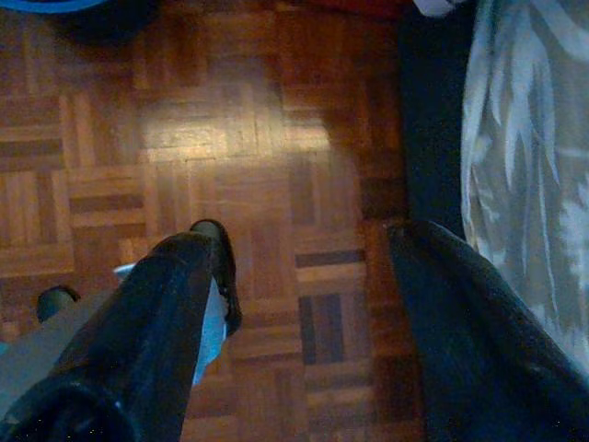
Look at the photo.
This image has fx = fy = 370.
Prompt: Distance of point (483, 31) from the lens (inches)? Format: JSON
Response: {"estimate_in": 15.4}

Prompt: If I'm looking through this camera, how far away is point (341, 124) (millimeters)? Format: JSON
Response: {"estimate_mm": 654}

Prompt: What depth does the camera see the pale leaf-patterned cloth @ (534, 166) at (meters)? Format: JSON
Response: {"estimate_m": 0.342}

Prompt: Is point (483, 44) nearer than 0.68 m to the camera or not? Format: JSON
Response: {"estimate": true}

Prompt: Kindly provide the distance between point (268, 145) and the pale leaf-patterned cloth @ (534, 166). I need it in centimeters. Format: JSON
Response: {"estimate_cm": 41.5}

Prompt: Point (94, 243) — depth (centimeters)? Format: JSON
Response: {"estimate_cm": 64.5}

